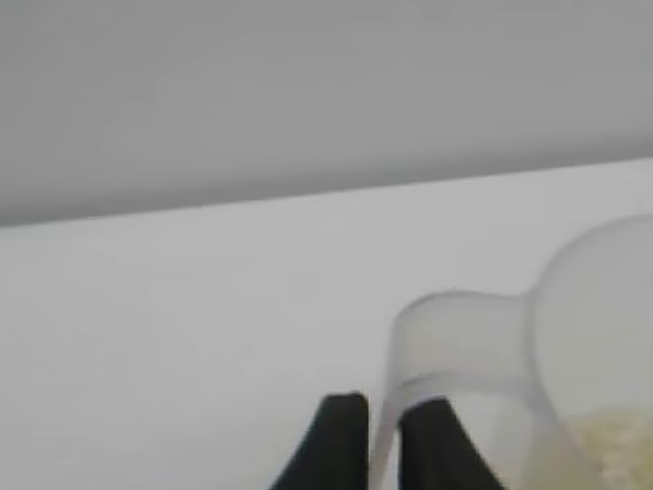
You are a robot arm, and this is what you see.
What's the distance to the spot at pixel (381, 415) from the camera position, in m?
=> 0.239m
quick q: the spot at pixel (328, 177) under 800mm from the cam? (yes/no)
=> yes
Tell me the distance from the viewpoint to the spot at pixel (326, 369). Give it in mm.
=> 252mm
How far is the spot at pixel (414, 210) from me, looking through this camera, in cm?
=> 31.7cm
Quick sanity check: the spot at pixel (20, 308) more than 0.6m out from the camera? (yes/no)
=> no
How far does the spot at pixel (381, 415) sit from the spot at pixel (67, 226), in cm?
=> 12.4cm
